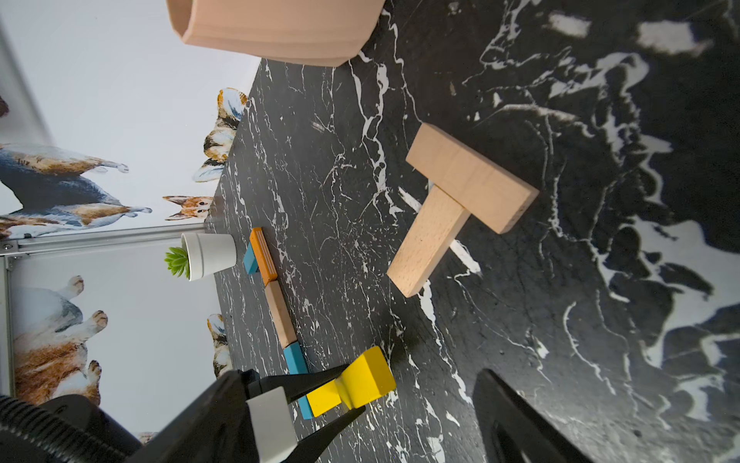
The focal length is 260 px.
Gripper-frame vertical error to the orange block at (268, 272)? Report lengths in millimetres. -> down 140 millimetres
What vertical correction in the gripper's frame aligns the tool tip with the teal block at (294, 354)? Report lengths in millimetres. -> down 213 millimetres
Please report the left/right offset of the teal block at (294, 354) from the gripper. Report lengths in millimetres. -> left 93 millimetres
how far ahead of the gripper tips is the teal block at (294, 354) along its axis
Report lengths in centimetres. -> 19.0 centimetres
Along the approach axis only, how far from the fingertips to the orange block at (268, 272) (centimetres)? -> 27.1 centimetres
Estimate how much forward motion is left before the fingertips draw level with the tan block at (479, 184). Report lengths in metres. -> 0.076 metres
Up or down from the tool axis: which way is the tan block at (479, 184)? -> up
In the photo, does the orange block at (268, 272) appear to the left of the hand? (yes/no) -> yes
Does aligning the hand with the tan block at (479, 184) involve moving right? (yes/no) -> yes
